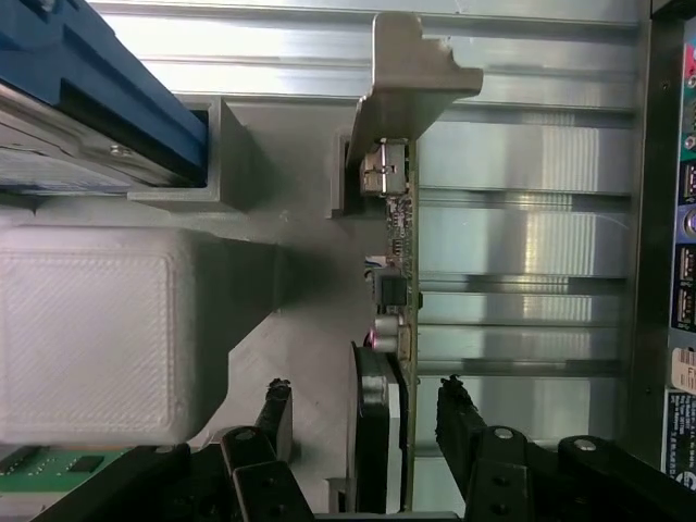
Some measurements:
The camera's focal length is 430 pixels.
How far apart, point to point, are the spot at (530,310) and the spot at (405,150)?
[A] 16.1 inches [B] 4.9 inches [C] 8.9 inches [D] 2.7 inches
[B] 4.9 inches
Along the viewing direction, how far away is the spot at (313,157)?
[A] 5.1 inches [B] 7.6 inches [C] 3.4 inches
[B] 7.6 inches
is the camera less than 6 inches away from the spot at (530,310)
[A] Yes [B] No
[B] No
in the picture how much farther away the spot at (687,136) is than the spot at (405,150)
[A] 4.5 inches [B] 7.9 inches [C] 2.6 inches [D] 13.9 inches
[C] 2.6 inches
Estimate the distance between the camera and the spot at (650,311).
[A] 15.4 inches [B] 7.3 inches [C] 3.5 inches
[B] 7.3 inches
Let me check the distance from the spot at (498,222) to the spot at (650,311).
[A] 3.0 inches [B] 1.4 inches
[A] 3.0 inches
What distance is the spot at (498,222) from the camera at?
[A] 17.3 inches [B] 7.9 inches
[B] 7.9 inches
